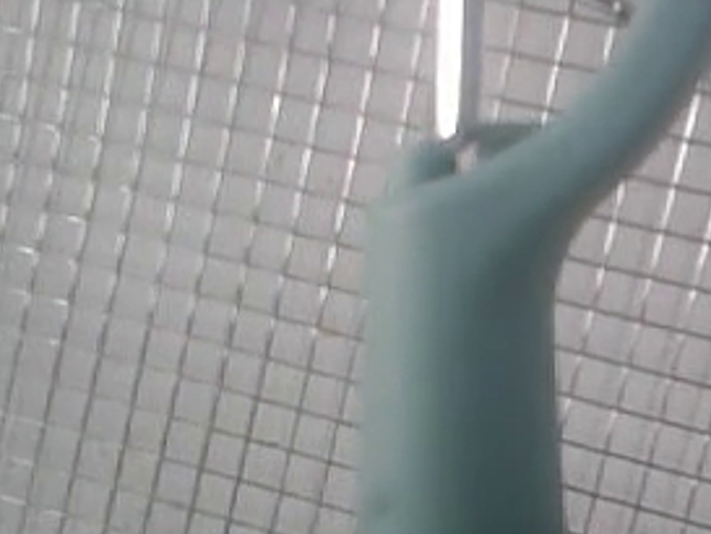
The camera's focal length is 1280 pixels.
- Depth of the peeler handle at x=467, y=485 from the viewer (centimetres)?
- about 10.3 cm
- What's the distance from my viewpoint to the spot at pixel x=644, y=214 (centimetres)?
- about 17.4 cm
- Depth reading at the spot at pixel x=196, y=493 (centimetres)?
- about 18.9 cm
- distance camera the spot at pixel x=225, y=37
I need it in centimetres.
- about 18.8 cm
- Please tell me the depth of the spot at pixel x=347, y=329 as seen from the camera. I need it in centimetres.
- about 18.4 cm
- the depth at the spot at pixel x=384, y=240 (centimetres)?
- about 11.2 cm
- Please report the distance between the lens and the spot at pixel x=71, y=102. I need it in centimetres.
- about 19.4 cm
